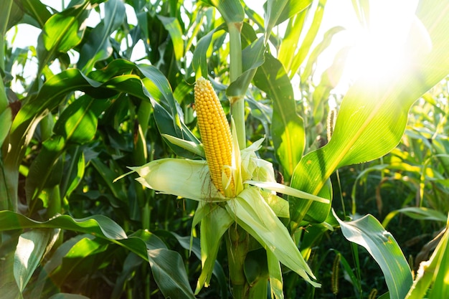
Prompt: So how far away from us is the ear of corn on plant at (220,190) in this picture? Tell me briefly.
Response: Close to 0.91 m.

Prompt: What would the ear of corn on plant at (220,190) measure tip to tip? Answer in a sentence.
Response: I'd say 0.35 m.

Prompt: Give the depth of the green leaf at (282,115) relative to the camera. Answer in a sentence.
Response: The green leaf at (282,115) sits about 1.04 m away.

